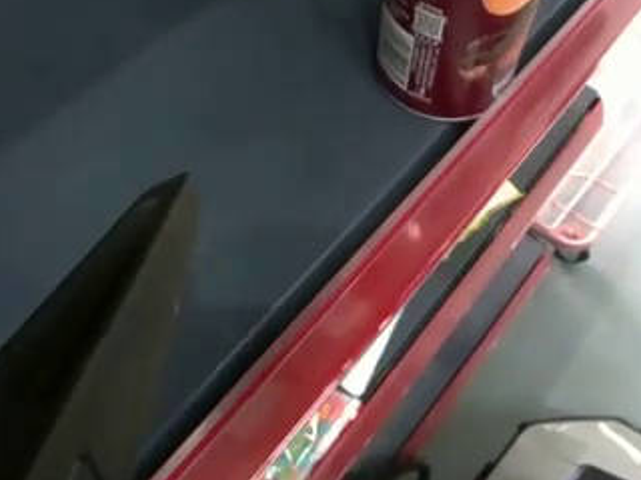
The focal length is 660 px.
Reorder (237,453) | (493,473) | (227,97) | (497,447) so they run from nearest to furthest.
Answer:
(237,453) → (227,97) → (493,473) → (497,447)

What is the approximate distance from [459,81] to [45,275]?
185mm

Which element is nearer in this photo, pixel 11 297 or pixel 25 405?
pixel 25 405

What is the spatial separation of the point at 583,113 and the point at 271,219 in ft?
2.24

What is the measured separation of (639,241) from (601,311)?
19.5cm

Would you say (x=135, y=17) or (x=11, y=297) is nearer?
(x=11, y=297)

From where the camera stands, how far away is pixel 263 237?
0.27 meters

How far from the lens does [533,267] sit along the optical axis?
1.17m

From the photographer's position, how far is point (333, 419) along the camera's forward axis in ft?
2.10

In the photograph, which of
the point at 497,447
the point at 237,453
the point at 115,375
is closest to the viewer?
the point at 115,375

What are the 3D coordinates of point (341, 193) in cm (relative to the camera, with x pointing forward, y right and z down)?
(27.9, 1.0, -2.0)

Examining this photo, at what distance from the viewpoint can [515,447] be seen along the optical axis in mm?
942

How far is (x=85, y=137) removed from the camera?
300 mm

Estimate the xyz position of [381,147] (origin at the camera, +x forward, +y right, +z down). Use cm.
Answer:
(29.1, 2.8, -4.1)

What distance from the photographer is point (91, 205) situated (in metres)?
0.28

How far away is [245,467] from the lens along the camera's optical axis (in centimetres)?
24.9

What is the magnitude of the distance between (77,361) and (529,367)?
122.8 centimetres

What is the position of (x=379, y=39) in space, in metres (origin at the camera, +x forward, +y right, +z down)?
(0.295, 0.027, -0.092)

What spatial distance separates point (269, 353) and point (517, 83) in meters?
0.17

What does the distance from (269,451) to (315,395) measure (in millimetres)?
27

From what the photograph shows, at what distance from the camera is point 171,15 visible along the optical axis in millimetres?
333

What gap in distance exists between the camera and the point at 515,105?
1.007ft

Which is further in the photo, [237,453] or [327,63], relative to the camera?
[327,63]
